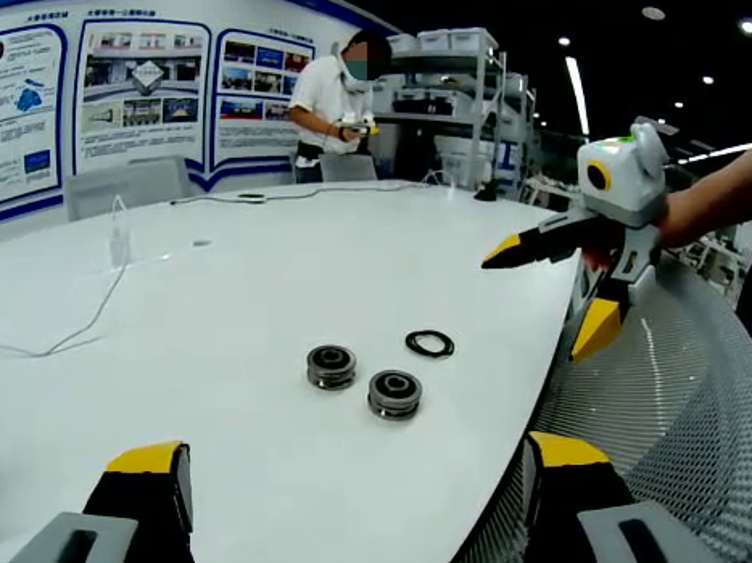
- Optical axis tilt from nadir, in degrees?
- 67°
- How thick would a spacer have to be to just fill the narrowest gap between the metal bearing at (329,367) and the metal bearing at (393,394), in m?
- 0.021 m
